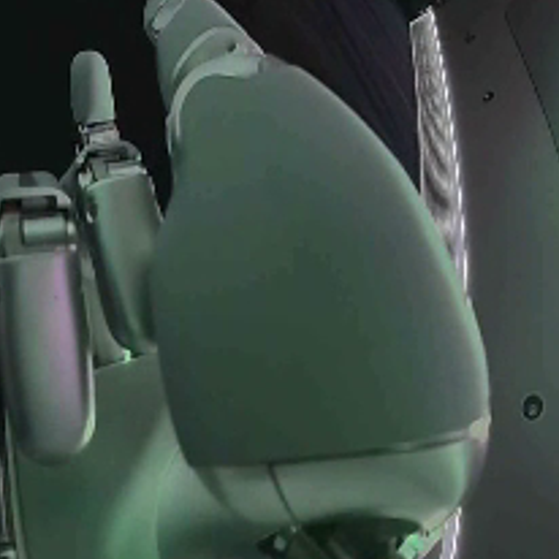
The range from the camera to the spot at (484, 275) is 1.59 metres.
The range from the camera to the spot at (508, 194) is 1.61 metres.
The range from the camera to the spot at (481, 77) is 1.90 metres.
